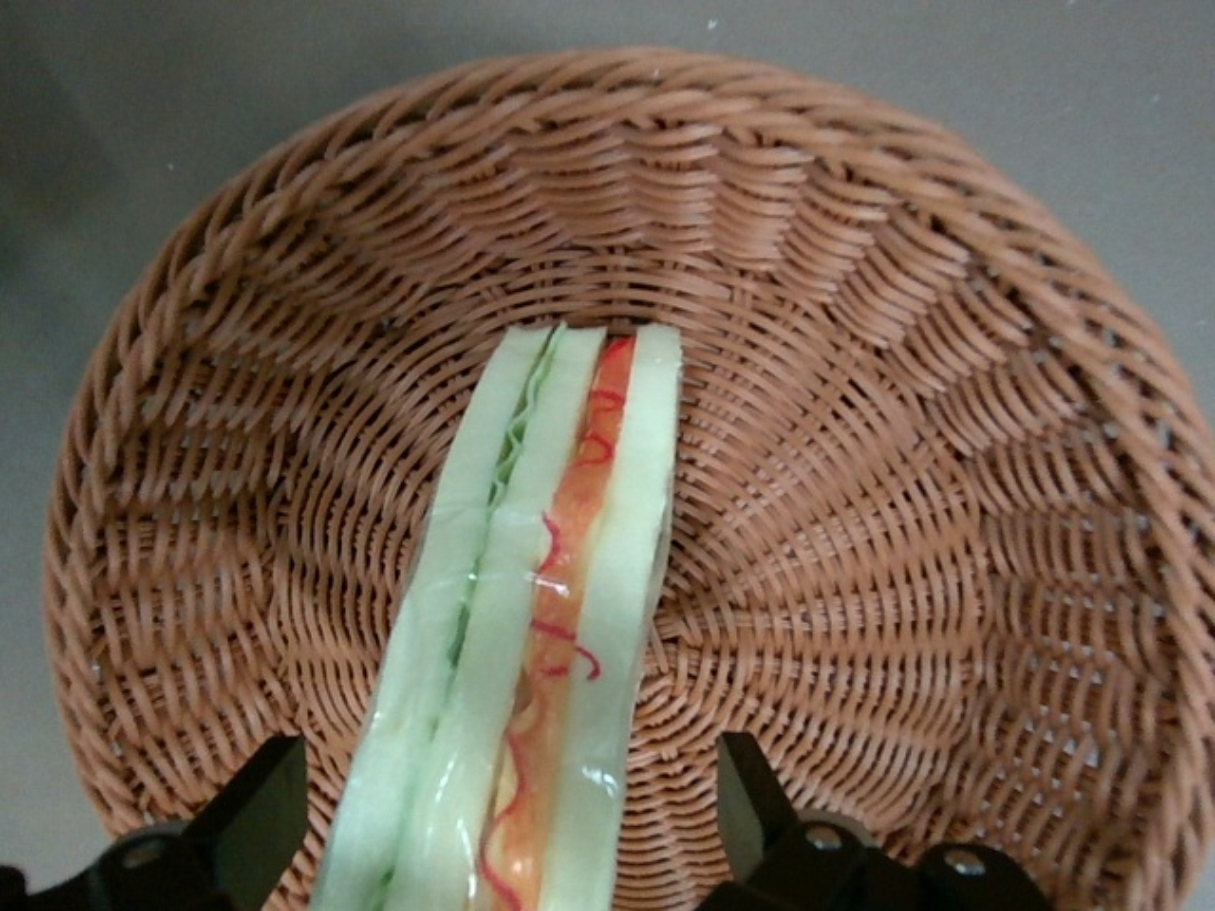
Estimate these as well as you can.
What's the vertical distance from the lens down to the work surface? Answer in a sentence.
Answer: The camera is at 22.0 centimeters.
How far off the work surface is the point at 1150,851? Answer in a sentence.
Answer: It's 5.9 centimeters up.
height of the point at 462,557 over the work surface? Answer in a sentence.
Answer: It's 7.9 centimeters up.
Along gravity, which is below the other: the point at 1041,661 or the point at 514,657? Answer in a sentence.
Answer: The point at 1041,661 is lower.
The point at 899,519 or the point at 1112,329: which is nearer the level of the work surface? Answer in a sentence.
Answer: It's the point at 899,519.
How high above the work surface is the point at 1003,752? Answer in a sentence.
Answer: It's 2.5 centimeters up.
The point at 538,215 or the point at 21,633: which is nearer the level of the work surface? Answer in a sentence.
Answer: It's the point at 21,633.
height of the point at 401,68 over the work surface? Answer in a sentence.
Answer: Its height is 0.0 centimeters.
